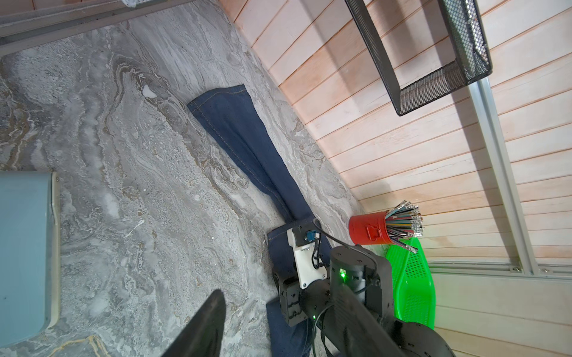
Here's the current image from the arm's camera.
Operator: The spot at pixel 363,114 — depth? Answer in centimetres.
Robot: Close to 55 centimetres.
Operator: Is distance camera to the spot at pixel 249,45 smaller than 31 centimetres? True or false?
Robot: False
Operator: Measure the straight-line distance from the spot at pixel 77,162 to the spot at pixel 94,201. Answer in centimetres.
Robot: Around 5 centimetres, point to point.
